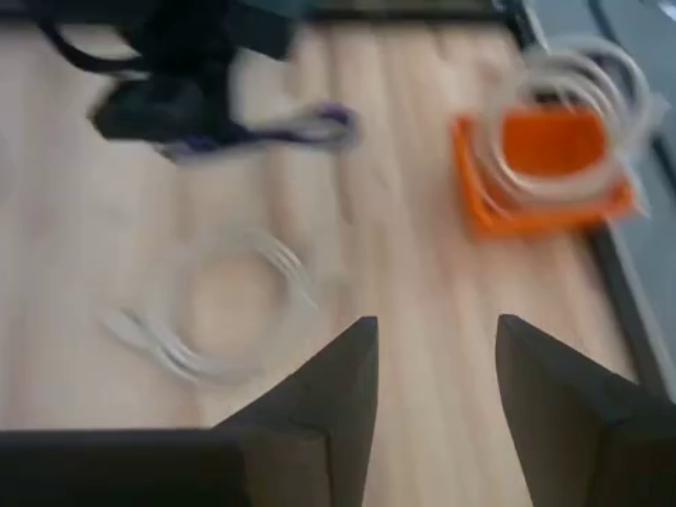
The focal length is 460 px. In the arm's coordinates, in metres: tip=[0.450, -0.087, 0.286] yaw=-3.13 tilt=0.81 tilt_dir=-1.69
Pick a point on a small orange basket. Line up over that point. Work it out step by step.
Small orange basket: at (552, 135)
Going straight down, the gripper lands at: (362, 431)
Offset right in the picture: about 0.181 m
Offset up in the picture: about 0.286 m
Picture right, in the arm's axes = (cos(yaw), sin(yaw)) = (cos(-3.13), sin(-3.13)) = (-1.000, -0.012)
Picture up, in the arm's axes = (-sin(yaw), cos(yaw)) = (0.012, -1.000)
Move = offset right * picture right + offset up * picture up = 0.181 * (-1.000, -0.012) + 0.286 * (0.012, -1.000) = (-0.178, -0.288) m
New position = tip + move = (0.450, -0.087) + (-0.178, -0.288) = (0.272, -0.375) m
Length of the move = sqrt((-0.178)^2 + (-0.288)^2) = 0.339 m
Lined up before the move (within 0.02 m)? 0.339 >= 0.02, so no
